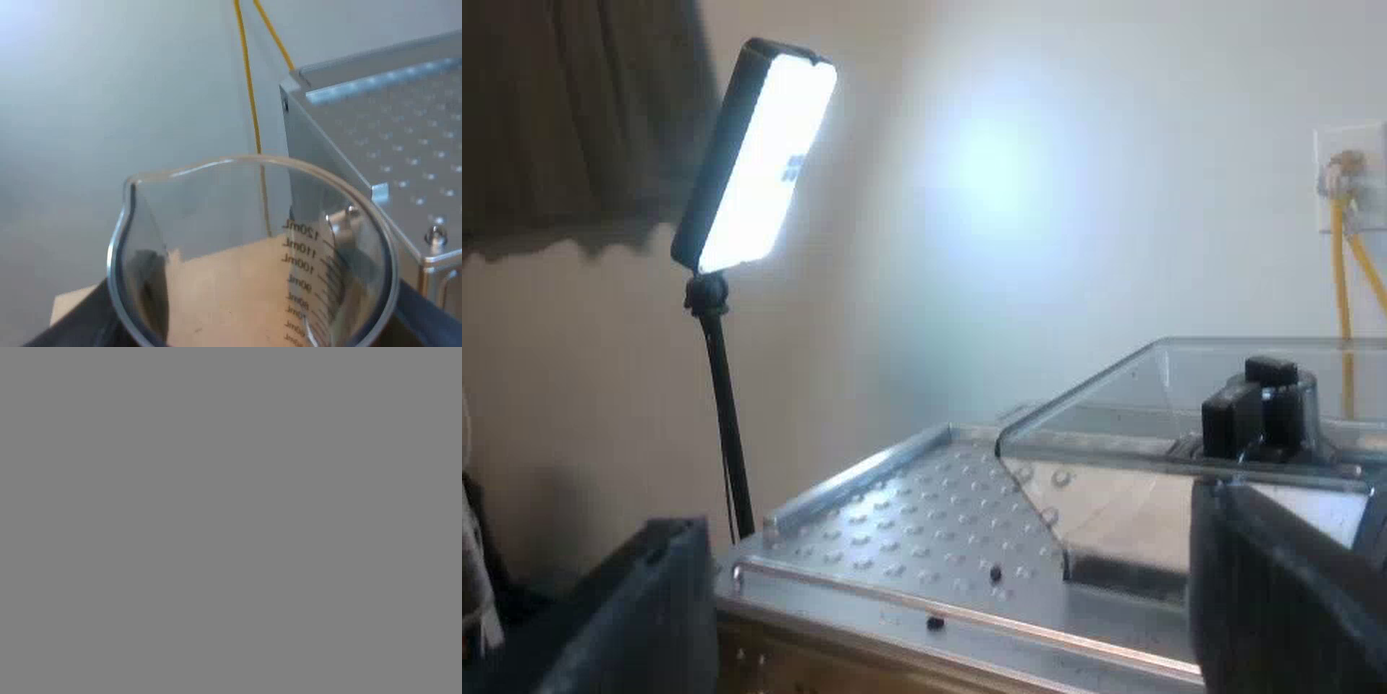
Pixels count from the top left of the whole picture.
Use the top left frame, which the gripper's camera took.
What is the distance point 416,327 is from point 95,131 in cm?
102.9

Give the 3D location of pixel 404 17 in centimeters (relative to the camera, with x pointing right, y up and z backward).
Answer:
(36.8, 36.7, -97.2)

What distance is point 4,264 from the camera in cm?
112.3

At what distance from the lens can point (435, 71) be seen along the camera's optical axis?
36.7 centimetres

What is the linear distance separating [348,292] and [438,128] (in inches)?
8.78

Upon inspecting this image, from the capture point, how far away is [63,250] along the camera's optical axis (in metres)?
1.121

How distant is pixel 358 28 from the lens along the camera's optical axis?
96.3 centimetres

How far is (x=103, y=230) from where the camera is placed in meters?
1.116

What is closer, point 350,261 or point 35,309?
point 350,261

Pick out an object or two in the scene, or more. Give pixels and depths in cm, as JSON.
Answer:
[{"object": "perforated metal top plate", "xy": [404, 123], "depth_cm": 30.3}, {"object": "silver espresso machine", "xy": [375, 137], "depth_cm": 29.5}]

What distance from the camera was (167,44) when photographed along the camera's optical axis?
96.8cm

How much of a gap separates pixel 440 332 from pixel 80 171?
1071 millimetres

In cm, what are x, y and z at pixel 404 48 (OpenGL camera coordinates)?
(15.7, 12.8, -41.4)

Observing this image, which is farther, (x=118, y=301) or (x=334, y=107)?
(x=334, y=107)

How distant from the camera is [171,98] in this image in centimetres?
102.0

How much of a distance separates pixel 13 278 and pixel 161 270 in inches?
46.85

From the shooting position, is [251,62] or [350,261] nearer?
[350,261]

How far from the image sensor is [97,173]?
1.071 meters
